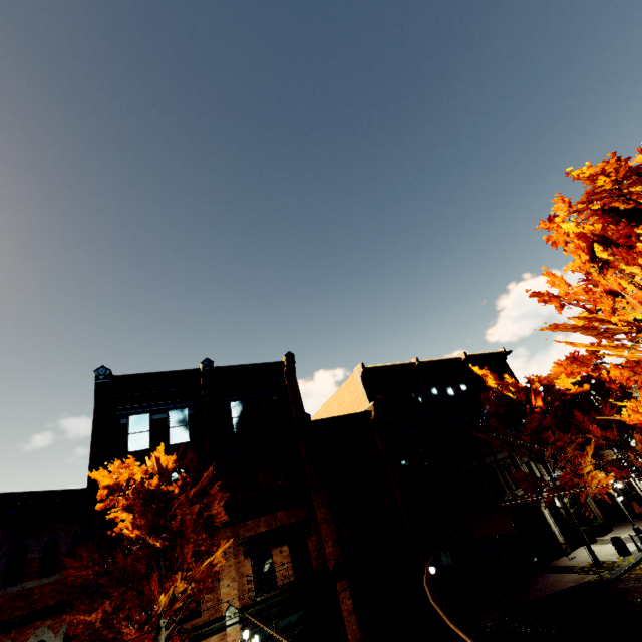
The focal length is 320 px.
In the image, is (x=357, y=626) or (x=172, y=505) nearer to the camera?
(x=172, y=505)

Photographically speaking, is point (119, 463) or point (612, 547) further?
point (612, 547)

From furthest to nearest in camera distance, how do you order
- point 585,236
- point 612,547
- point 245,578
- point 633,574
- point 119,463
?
point 612,547 → point 633,574 → point 245,578 → point 119,463 → point 585,236

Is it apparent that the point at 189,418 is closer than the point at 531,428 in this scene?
Yes

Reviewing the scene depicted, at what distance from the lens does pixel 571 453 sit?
62.5 feet

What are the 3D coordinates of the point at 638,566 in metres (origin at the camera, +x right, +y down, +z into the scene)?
(16.04, 12.39, 16.22)

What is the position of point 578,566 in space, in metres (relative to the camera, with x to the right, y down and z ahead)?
(14.48, 13.80, 18.06)

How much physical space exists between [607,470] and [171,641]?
29200 mm

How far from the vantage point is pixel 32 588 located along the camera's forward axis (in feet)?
34.5

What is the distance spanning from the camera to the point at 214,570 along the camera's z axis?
12125mm

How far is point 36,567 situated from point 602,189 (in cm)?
2520

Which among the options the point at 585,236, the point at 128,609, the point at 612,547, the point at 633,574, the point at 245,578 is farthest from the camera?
the point at 612,547

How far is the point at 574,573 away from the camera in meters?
17.4

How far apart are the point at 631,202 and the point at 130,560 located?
24686 millimetres

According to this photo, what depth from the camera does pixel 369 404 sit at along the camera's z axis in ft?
69.6

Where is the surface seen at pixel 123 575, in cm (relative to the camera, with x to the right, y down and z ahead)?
(-667, 860, 1086)

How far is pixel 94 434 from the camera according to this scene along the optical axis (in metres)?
15.0

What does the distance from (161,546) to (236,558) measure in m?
4.86

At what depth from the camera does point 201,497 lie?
42.2 ft

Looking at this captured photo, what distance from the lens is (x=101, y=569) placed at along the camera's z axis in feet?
31.9

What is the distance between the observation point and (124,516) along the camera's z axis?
1077 cm

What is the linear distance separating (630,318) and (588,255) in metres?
2.60

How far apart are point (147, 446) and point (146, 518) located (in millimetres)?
5809
